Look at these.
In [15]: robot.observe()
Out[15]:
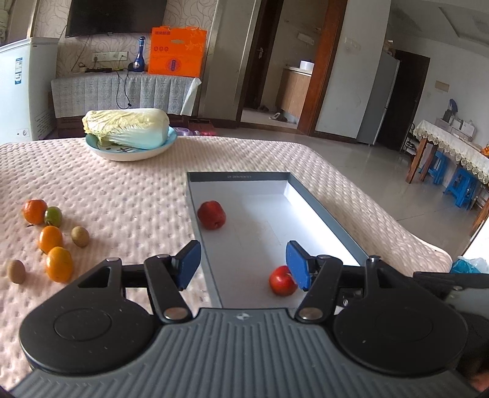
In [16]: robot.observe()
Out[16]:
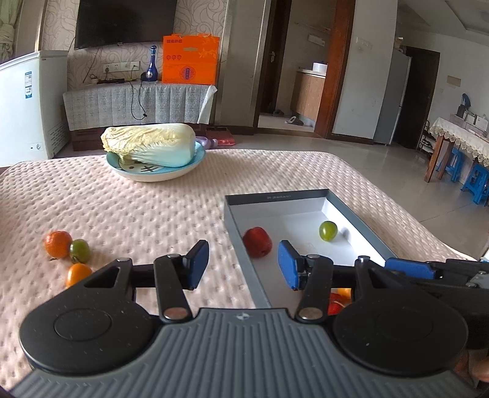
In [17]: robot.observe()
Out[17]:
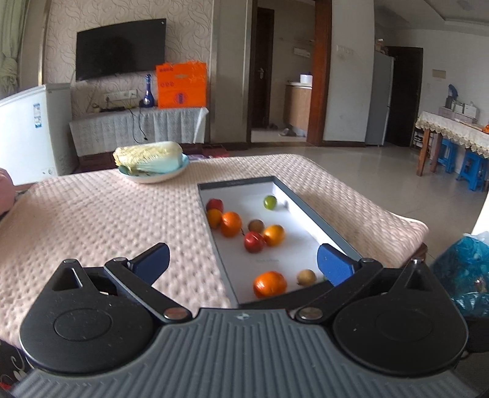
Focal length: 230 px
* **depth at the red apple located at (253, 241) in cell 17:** 0.320 meters
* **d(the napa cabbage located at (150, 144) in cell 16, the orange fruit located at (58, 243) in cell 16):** 0.244 meters
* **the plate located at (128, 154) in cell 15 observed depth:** 0.356 meters
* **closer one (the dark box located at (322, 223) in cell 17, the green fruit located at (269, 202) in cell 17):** the dark box
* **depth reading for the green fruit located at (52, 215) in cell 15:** 0.209 meters
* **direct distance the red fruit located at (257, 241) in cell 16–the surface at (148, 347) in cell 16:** 0.211 meters
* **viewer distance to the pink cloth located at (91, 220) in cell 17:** 0.382 meters
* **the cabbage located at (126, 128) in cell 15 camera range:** 0.389 meters
